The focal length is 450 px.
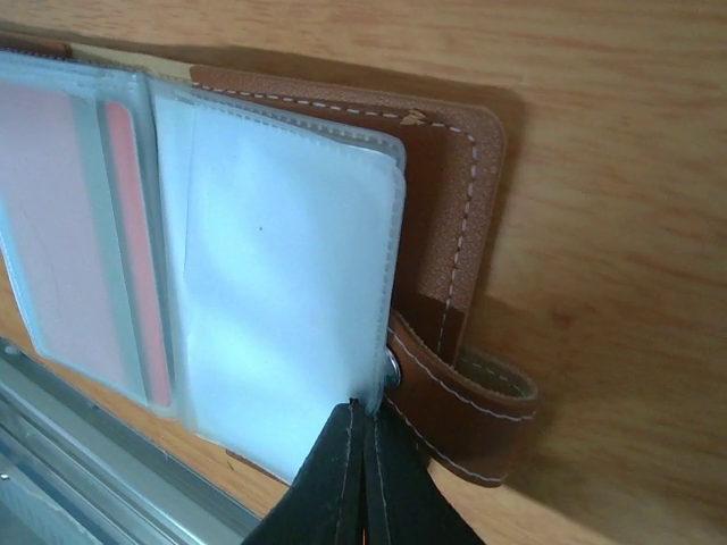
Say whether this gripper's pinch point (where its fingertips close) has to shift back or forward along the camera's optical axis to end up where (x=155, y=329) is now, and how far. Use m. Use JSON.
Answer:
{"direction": "forward", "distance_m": 0.019}

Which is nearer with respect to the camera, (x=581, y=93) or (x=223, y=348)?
(x=581, y=93)

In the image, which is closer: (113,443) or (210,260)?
(210,260)

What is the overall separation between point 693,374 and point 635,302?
0.013 m

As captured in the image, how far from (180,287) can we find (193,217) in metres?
0.021

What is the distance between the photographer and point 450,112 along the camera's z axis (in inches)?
2.57

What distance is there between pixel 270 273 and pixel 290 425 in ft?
0.125

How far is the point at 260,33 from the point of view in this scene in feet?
0.258

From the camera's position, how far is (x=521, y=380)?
76 mm

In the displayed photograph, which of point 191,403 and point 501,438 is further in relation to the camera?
point 191,403

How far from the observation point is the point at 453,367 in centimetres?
8.0

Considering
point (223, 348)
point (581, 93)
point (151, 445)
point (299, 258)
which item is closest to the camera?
point (581, 93)

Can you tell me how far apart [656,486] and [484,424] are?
0.031 m

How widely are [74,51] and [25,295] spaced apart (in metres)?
0.076

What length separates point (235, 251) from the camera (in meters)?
0.087

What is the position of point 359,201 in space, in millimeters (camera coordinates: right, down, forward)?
(0, -11, 70)

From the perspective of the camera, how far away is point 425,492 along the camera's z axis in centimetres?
5.8

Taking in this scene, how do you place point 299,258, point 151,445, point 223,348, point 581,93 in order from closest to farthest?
point 581,93, point 299,258, point 223,348, point 151,445

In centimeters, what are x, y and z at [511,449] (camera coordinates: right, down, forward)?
(2.6, 3.1, 7.6)

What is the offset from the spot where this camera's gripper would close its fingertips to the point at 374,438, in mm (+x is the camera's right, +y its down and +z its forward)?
(2, -5, -20)

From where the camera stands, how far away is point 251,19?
3.09 inches

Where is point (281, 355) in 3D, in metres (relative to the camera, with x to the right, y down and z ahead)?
(-0.016, 0.018, 0.092)

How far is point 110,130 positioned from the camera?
0.305 feet

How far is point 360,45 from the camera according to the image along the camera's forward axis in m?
0.071

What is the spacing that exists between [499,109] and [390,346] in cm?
4.2

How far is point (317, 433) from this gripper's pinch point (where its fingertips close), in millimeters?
10

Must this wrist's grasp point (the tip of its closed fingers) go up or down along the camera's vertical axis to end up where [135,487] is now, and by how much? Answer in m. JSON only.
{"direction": "down", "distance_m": 0.059}
